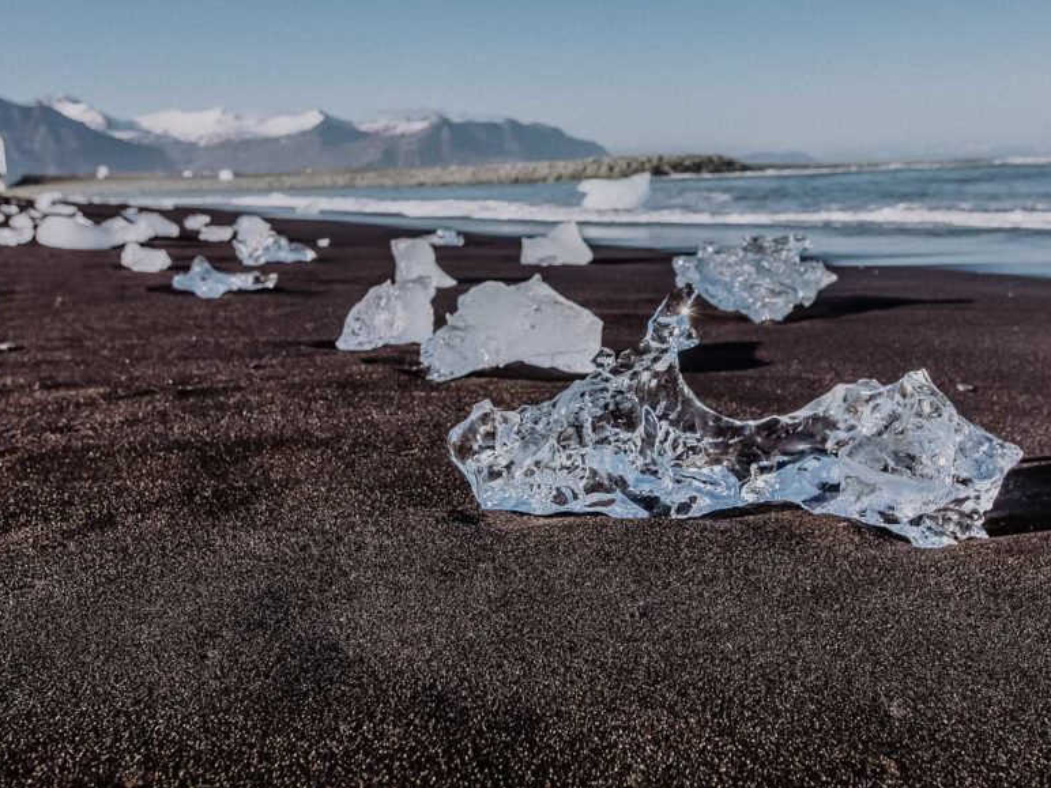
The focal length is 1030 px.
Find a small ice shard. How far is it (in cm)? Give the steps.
Location: (727, 457)
Edges: (448, 437), (1012, 467)
Apparent size = sqrt((1012 - 448)**2 + (467 - 437)**2) = 565 px
True size ~ 72.0 cm
Distance from the camera = focal length * true size / apparent size = 1030 * 72.0 / 565 = 131.3 cm
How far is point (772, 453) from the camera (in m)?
1.349
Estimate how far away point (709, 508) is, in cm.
128.6
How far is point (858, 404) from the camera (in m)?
1.332
